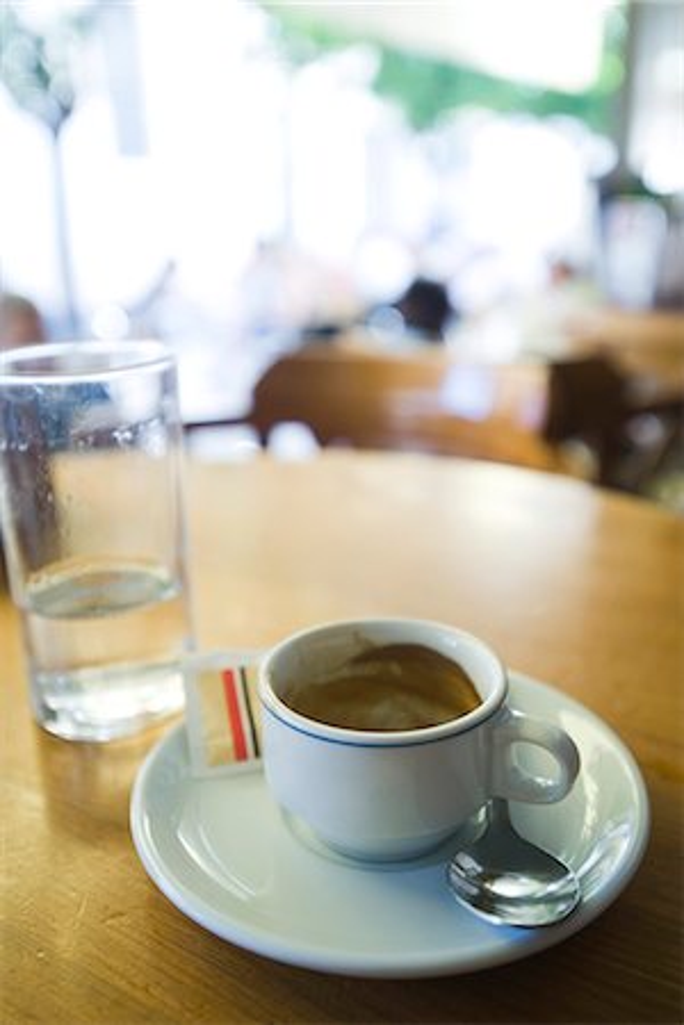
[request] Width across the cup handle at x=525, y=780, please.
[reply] 2.3 centimeters
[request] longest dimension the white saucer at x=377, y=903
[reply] 12.1 centimeters
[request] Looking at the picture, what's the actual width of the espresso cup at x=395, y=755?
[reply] 5.9 centimeters
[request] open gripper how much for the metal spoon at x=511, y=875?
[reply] 2.1 centimeters
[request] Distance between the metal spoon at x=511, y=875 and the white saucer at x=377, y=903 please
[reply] 3.3 centimeters
